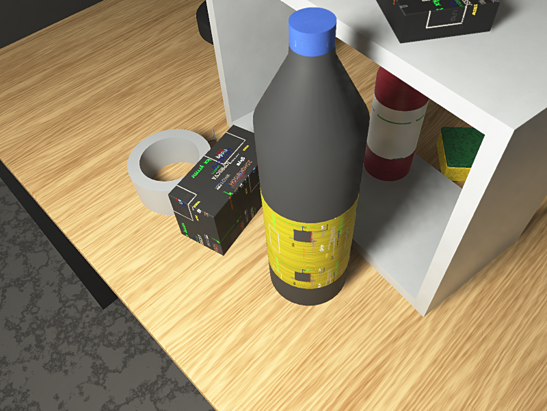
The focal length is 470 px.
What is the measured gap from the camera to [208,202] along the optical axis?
505mm

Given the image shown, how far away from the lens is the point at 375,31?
0.354m

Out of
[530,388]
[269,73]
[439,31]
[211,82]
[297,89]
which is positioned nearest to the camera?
[297,89]

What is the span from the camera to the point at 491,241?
45.8 cm

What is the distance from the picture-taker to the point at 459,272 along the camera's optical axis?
1.516 ft

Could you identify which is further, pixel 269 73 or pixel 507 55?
pixel 269 73

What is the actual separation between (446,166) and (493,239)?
0.515 ft

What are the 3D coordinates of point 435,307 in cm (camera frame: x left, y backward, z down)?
(-17.4, -50.1, 11.0)

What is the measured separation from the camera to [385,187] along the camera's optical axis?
0.586 meters

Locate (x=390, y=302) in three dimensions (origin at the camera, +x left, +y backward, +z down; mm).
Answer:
(-127, -508, 105)

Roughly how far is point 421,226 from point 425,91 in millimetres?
252

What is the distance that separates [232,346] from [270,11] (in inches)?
15.94

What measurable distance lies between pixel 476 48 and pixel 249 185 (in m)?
0.281

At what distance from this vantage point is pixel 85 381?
4.455ft

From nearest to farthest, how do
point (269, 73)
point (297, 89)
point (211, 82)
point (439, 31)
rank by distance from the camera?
point (297, 89) < point (439, 31) < point (269, 73) < point (211, 82)

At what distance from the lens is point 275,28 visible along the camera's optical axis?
61.1cm

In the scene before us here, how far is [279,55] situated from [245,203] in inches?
9.12

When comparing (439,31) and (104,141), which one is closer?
(439,31)

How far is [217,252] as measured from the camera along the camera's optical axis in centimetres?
55.6

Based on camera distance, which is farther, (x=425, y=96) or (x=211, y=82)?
(x=211, y=82)

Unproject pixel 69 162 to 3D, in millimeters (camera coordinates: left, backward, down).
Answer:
(289, -662, -62)

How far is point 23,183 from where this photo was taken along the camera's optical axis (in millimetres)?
642

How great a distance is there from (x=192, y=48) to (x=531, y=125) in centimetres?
64.1
